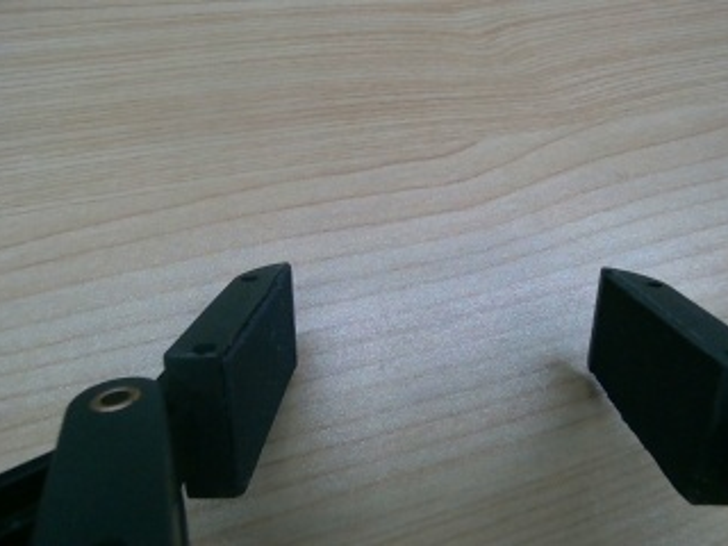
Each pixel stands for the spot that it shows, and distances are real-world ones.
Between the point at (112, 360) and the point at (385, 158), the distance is 8.4 centimeters.
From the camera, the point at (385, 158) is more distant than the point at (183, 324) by 2.4 centimeters.
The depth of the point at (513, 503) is 9.4 centimeters.
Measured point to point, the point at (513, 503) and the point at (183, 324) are 8.0 centimeters apart.
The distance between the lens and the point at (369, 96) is 15.1 centimeters.
